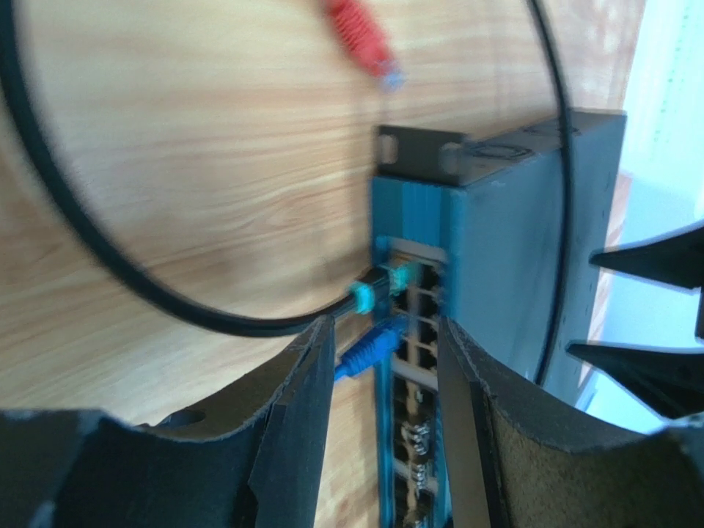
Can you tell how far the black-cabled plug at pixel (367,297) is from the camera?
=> About 7.1 inches.
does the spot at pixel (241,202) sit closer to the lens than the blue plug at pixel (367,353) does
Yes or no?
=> Yes.
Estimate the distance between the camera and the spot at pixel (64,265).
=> About 4.6 inches.
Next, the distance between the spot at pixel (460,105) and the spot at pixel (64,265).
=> About 7.7 inches.
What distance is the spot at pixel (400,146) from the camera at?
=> About 7.3 inches.
